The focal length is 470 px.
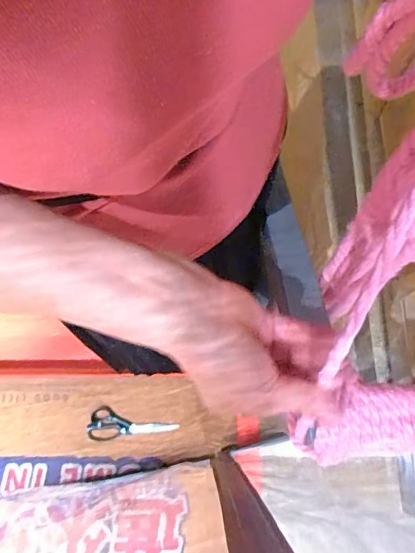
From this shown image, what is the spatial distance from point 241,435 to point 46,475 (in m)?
0.433

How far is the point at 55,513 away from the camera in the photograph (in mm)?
993

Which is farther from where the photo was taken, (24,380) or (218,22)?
(24,380)

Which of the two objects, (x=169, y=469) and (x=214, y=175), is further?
(x=169, y=469)

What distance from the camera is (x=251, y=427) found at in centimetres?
102.7

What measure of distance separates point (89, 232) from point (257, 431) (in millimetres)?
851

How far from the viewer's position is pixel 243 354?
0.919ft

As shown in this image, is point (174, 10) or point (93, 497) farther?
point (93, 497)

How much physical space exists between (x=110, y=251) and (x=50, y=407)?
0.852 meters

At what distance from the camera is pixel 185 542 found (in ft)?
3.172

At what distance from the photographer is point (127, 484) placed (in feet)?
3.247

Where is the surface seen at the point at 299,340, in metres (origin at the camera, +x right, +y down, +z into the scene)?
(0.065, 0.045, 0.330)

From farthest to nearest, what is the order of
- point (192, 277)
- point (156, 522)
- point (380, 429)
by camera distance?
point (156, 522) > point (380, 429) > point (192, 277)

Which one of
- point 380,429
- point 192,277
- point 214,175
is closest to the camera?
point 192,277

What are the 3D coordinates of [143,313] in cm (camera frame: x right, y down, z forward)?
(-3.8, 2.2, 27.5)

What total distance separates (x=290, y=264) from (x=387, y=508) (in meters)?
0.785

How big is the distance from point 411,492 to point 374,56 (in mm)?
888

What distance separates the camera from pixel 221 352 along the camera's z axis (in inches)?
10.76

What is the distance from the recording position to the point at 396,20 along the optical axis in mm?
295

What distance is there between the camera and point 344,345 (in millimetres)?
293

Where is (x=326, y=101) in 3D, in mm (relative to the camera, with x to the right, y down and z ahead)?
(307, -451, 1231)

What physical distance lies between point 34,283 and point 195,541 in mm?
885

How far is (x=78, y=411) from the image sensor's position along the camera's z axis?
102.6cm
